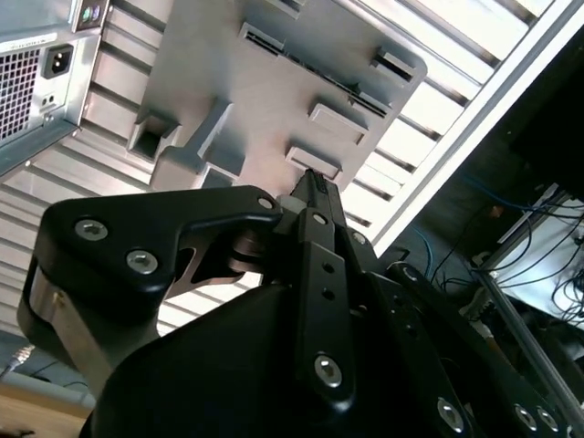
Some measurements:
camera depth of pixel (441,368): 7.9 cm.
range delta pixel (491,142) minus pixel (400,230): 77.0 cm.
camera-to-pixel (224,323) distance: 7.5 cm.
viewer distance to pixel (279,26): 30.1 cm.
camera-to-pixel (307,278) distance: 8.8 cm.
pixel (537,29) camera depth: 30.4 cm.
